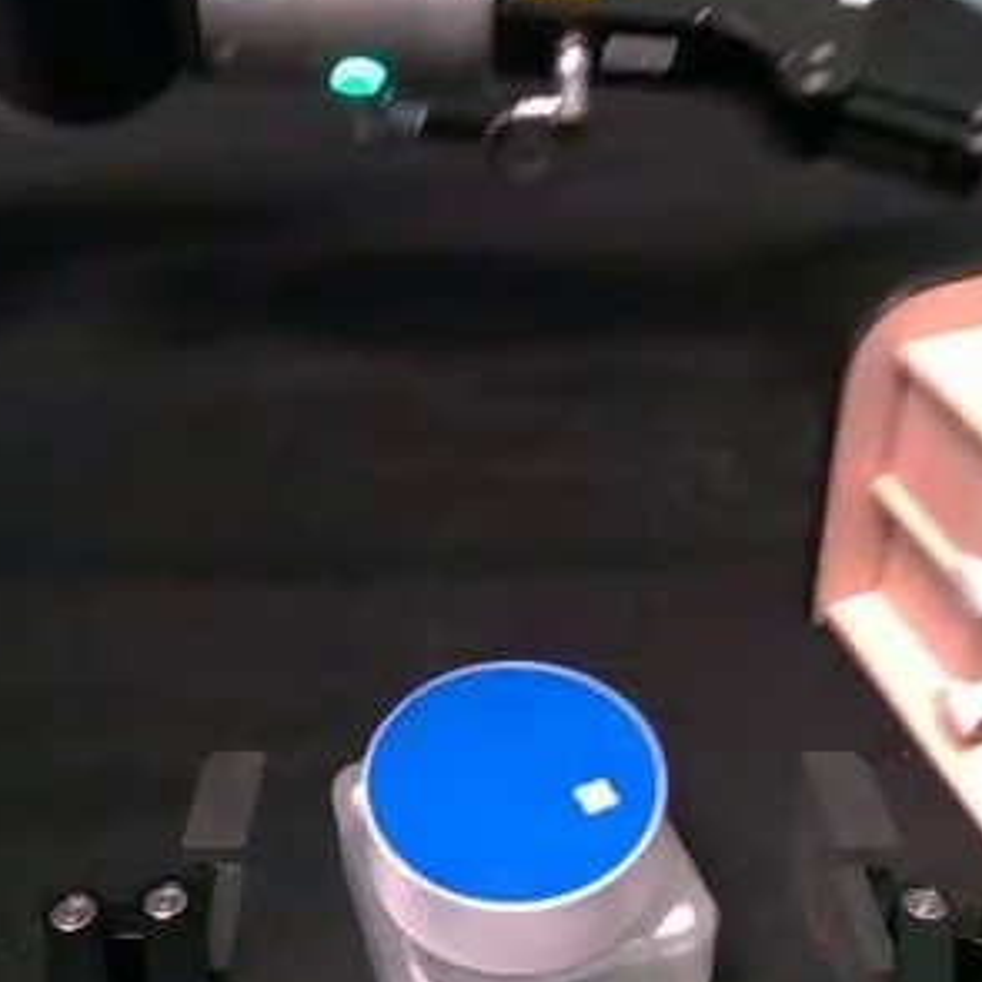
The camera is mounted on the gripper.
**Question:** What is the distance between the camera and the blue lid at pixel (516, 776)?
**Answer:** Close to 23.5 centimetres.

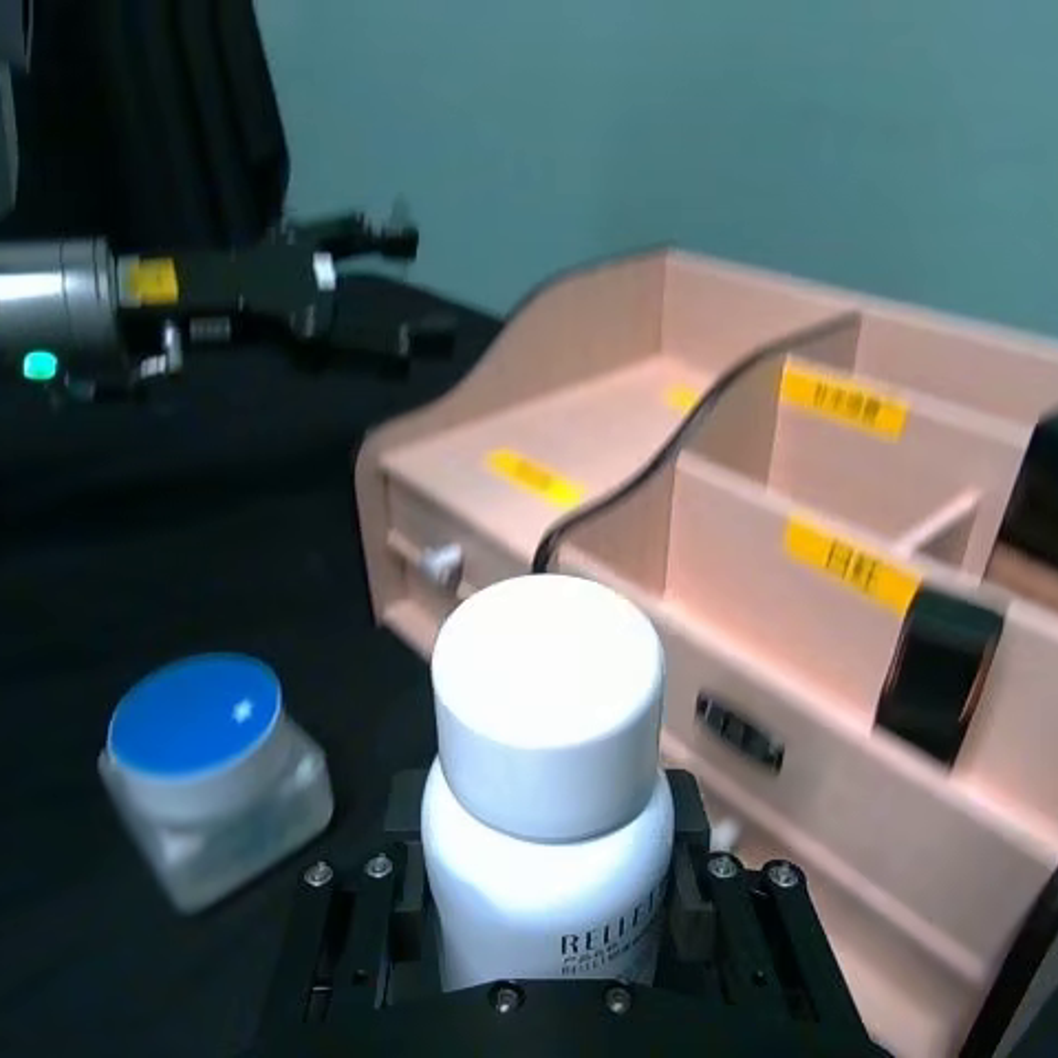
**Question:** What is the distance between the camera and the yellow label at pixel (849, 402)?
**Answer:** Close to 31.1 centimetres.

